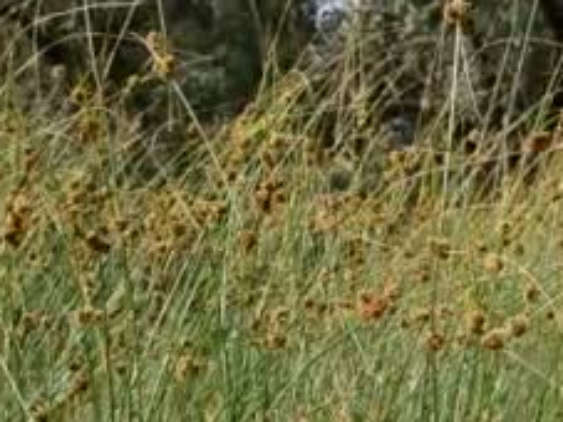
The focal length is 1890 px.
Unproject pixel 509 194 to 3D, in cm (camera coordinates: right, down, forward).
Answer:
(35, -2, 291)

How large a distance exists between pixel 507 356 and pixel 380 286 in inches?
17.0

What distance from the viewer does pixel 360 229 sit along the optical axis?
313 cm

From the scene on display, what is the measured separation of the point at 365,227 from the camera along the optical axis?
3.08 metres

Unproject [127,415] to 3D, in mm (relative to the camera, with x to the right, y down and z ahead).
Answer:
(-169, 224, 2085)

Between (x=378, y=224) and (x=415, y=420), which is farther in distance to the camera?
(x=378, y=224)

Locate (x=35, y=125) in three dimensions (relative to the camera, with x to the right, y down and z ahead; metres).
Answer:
(-0.50, -0.17, 3.82)

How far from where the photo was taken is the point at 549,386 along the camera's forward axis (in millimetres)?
2518

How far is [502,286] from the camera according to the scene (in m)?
2.93

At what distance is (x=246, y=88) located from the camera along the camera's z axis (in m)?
11.0

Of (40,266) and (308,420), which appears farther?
(40,266)

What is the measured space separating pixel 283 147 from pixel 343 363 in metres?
0.67

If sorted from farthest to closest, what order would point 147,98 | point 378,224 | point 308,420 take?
point 147,98 → point 378,224 → point 308,420

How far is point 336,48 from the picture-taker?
547 cm

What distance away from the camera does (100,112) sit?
86.2 inches

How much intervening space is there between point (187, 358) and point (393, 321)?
53 cm

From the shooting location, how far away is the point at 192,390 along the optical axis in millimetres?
2420

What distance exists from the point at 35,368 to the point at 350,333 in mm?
615

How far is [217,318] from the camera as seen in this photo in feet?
7.95

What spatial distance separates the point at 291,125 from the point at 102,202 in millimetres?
1427

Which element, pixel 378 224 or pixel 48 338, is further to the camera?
pixel 378 224

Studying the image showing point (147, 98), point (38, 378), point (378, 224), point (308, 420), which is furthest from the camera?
point (147, 98)

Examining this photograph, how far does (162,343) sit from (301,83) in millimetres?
754
